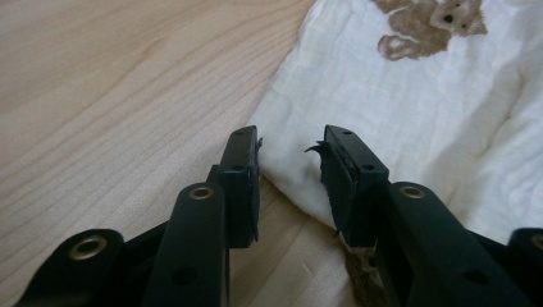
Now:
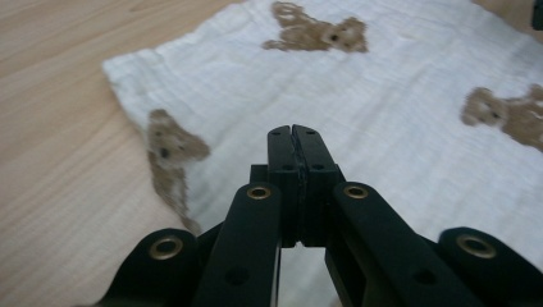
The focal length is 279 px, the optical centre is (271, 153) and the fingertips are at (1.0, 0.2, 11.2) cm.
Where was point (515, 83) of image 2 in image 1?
out of view
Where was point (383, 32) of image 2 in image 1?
[499, 2]
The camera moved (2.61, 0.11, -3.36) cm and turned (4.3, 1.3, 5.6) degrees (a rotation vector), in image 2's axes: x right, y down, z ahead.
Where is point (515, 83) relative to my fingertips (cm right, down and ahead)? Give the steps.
Match in image 1: out of view, so can't triangulate
Estimated depth: about 21.3 cm
Right of the camera: about 18.8 cm
Down from the camera: about -5.4 cm
Offset = (right, down, depth) - fingertips = (18.8, -5.4, 21.3) - (1.0, 0.2, 11.2) = (17.8, -5.6, 10.1) cm
Would closing now pinch that exact spot? no
